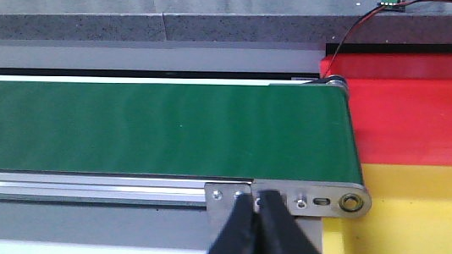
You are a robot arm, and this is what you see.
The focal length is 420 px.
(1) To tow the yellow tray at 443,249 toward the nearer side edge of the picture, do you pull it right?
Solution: yes
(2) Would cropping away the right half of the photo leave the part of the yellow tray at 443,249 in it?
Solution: no
